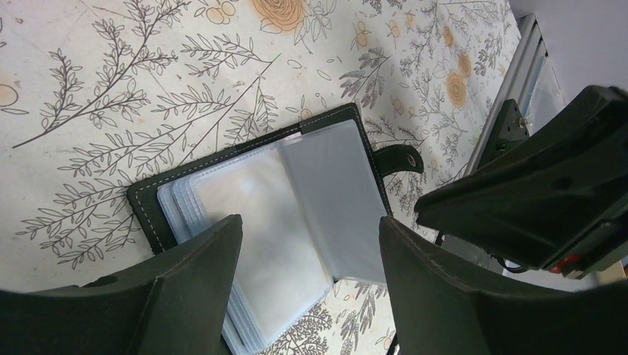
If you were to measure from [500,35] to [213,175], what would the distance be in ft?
1.457

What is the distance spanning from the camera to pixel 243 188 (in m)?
0.165

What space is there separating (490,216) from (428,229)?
0.091 meters

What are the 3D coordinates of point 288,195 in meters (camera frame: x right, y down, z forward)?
(-0.016, 0.009, 0.186)

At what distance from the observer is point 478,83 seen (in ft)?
1.207

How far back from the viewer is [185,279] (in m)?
0.084

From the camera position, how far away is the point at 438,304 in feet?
0.263

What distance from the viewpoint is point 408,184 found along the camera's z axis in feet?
0.884

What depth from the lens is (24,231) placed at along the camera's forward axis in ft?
0.393

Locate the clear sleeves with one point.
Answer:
(258, 214)

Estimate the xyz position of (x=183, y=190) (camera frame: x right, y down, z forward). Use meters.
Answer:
(-0.061, 0.004, 0.146)

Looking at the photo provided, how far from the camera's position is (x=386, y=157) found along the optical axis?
0.235 m

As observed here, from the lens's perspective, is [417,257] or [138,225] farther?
[138,225]

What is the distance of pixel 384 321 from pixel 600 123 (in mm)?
184

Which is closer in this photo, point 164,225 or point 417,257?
point 417,257

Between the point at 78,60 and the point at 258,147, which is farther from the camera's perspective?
the point at 258,147

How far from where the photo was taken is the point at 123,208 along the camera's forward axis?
141mm

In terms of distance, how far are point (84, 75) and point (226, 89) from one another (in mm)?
64
